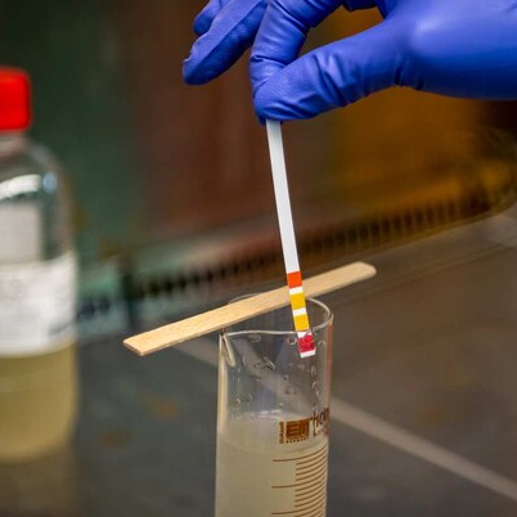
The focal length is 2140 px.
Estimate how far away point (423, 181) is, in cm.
129.7
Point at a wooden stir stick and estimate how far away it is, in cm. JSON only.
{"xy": [243, 310], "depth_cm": 79.1}
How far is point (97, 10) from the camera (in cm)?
113.5
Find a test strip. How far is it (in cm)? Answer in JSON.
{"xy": [290, 238], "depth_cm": 78.1}
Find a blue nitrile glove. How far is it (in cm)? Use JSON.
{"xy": [507, 50], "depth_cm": 81.9}
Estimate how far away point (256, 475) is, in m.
0.799
